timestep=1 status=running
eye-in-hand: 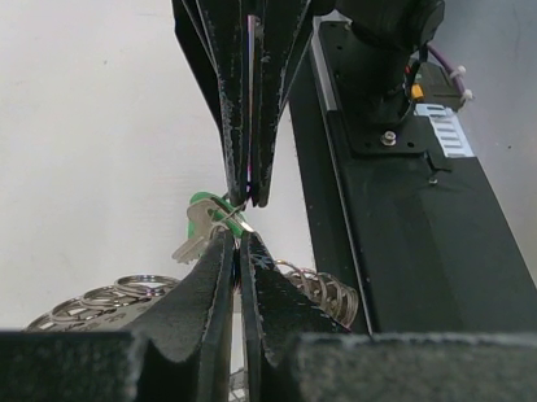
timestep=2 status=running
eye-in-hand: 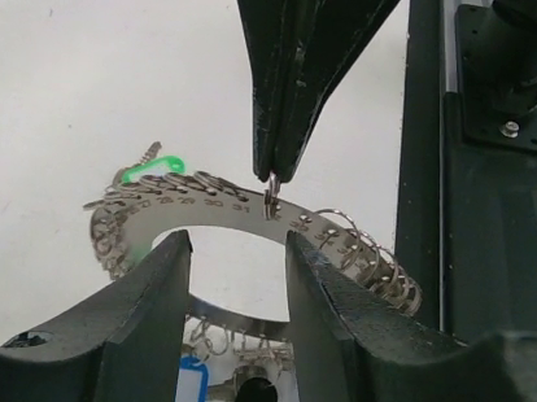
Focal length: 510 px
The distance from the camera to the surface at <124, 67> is 17.4 inches.
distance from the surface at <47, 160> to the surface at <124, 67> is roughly 4.6 inches
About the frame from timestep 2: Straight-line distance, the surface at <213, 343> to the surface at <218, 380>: 0.9 inches.
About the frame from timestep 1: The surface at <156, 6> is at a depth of 22.4 inches.
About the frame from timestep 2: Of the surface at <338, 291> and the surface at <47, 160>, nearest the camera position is the surface at <338, 291>.
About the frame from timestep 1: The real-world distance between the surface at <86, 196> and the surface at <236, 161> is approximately 11.3 inches.
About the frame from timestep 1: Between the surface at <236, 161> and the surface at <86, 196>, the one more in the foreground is the surface at <236, 161>.
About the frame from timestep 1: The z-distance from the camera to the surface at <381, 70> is 18.5 inches.
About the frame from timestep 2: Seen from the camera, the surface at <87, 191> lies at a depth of 14.1 inches.
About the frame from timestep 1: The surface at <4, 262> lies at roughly 14.2 inches from the camera.
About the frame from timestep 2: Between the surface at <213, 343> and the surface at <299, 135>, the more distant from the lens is the surface at <213, 343>.
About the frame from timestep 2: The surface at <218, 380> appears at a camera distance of 11.4 inches.
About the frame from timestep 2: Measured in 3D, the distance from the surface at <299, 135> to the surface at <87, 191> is 10.0 inches.
